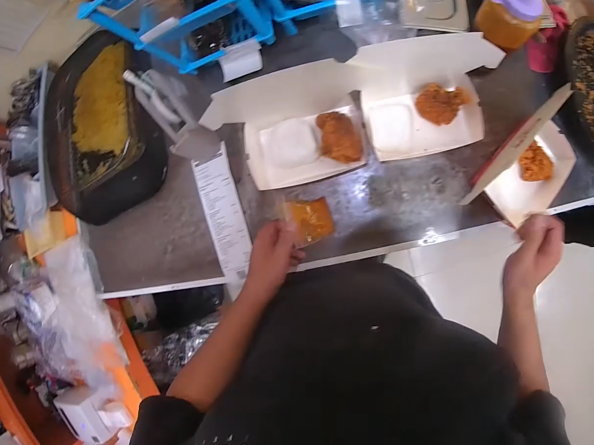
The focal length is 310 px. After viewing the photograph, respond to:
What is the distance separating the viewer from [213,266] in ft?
1.921

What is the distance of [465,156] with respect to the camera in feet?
1.502

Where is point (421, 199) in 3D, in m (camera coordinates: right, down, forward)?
(0.213, -0.039, 0.489)

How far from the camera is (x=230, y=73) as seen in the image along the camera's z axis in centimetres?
53.3

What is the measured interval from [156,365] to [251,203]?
103.6 cm

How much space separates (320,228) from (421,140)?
231 mm

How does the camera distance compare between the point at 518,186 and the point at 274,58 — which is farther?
the point at 274,58

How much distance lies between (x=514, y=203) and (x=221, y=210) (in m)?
0.553

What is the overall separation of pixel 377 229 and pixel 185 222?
0.382 metres

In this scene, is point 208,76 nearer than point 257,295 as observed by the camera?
No

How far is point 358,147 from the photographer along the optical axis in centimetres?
47.8

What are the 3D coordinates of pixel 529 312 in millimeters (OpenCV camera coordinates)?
(303, 123, 302)

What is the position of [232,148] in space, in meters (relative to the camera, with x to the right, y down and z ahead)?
(-0.124, -0.139, 0.558)

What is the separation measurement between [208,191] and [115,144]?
28.9 centimetres

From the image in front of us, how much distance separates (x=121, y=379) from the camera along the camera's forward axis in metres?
0.730

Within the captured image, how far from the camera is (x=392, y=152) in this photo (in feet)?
1.497

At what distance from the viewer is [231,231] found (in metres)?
0.573

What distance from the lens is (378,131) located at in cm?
45.5

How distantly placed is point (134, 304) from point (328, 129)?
55.22 inches

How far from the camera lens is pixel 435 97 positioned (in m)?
0.415
